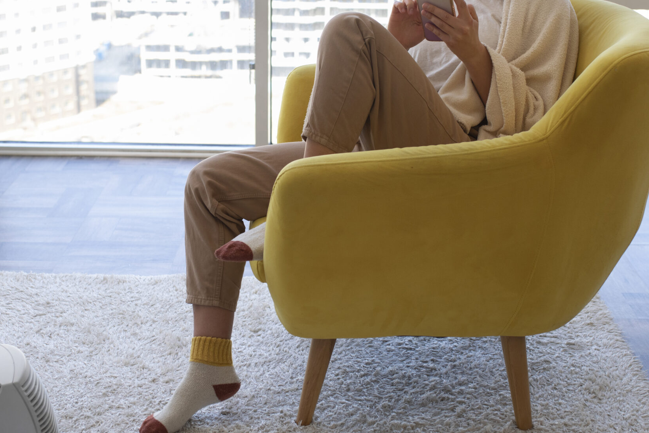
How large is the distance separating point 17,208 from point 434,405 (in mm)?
1541

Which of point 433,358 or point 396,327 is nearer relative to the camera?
point 396,327

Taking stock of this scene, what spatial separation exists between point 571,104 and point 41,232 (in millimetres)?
1654

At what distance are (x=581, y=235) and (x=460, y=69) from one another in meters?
0.45

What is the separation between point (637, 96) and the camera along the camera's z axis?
3.99ft

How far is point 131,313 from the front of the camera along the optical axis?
6.25ft

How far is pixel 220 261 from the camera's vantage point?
148 centimetres

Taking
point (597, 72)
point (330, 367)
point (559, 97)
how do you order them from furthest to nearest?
point (330, 367) > point (559, 97) > point (597, 72)

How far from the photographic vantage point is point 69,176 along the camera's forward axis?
282 cm

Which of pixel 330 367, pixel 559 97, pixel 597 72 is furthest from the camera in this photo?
pixel 330 367

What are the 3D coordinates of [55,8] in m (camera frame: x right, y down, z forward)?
(-0.98, -0.76, 2.93)

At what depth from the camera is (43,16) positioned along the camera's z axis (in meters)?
2.94

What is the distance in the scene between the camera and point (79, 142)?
3.11m

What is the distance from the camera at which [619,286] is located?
2112 millimetres

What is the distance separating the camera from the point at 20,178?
280cm

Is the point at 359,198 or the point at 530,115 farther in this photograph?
the point at 530,115

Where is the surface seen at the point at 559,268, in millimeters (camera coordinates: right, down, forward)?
(372, 81, 1320)

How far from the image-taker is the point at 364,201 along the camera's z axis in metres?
1.23

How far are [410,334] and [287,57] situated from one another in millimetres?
1820

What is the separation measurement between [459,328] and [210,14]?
6.28 ft

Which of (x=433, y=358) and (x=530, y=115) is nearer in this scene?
(x=530, y=115)

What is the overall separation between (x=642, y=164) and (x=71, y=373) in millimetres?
1147

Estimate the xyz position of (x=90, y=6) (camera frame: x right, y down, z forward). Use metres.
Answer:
(-0.85, -0.76, 2.92)
